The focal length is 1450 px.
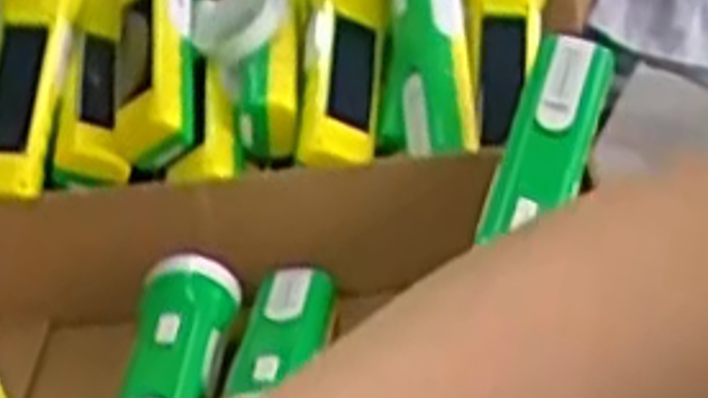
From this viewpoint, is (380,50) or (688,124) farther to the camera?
(688,124)

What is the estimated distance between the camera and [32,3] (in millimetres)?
860

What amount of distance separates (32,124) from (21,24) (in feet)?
0.240

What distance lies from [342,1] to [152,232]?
179 mm

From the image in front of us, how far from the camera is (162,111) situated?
0.799 m

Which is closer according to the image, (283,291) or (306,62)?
(283,291)

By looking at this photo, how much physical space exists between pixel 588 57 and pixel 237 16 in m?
0.230

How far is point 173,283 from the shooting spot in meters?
0.754

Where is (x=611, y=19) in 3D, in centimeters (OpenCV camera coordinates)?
(25.1, -17.5, 141.3)

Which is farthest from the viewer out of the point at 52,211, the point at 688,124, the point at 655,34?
the point at 655,34

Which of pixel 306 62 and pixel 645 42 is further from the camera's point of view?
pixel 645 42

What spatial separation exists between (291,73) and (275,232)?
94mm

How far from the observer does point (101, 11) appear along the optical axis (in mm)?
892

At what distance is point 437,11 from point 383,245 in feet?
0.450

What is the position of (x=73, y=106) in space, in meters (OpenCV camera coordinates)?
(-0.158, -0.052, 0.830)

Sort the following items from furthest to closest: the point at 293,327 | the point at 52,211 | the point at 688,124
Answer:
the point at 688,124 → the point at 52,211 → the point at 293,327

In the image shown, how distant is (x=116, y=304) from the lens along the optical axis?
2.670ft

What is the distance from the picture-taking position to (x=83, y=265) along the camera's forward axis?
81.3 centimetres

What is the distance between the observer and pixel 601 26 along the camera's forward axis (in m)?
1.438

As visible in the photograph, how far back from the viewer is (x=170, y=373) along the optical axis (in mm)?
723

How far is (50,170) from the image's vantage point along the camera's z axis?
2.704 ft

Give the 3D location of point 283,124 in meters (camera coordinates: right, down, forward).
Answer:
(-0.039, -0.041, 0.818)

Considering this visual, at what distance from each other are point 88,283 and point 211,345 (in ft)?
0.373
